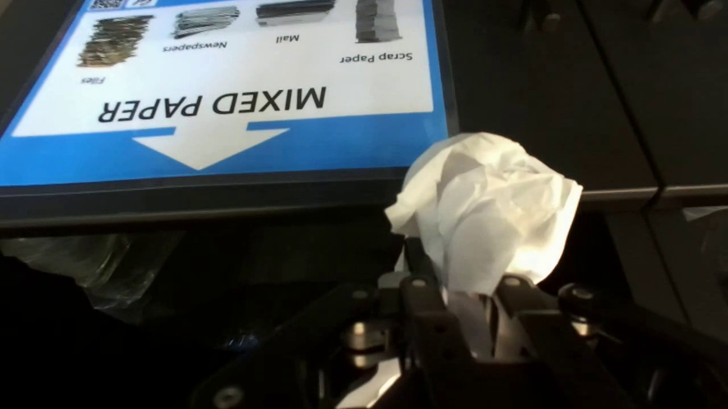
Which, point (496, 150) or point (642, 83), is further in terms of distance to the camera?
point (642, 83)

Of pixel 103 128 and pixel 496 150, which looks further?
pixel 103 128

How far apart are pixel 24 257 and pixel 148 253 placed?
10.5cm

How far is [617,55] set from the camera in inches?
10.19

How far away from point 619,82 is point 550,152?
71mm

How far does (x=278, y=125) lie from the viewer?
0.255 meters

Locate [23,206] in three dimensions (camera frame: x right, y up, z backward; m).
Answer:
(-0.199, 0.000, -0.243)

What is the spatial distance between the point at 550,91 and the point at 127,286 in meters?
0.393

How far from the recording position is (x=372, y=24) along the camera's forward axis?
29.8 centimetres

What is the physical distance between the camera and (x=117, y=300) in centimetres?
39.5

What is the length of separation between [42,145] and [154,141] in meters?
0.076

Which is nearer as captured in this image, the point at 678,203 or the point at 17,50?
the point at 678,203

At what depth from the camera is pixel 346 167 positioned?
0.233 metres

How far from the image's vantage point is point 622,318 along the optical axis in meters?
0.108

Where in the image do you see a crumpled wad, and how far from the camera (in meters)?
(495, 213), 0.137 meters

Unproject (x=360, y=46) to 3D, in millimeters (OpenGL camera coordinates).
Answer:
(-3, 110, -286)

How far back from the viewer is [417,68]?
0.270 metres

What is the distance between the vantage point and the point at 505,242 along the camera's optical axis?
13.2 centimetres
